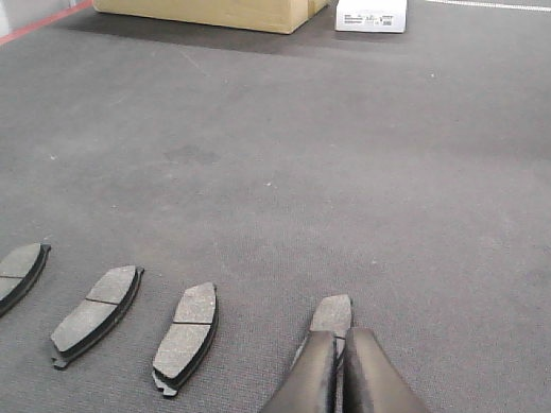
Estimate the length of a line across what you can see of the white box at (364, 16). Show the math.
Real span ≈ 13.7 cm
Edge pixels: (337, 16), (406, 16)
Span in the image = 406 - 337 = 69 px
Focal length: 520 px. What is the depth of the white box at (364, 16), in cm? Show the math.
Depth = focal length × real span / span in the image = 520 × 13.7 / 69 = 103.2 cm
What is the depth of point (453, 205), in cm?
58.5
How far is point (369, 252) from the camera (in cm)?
51.9
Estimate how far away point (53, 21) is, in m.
1.09
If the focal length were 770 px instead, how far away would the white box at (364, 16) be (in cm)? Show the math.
Depth = focal length × real span / span in the image = 770 × 13.7 / 69 = 152.9 cm
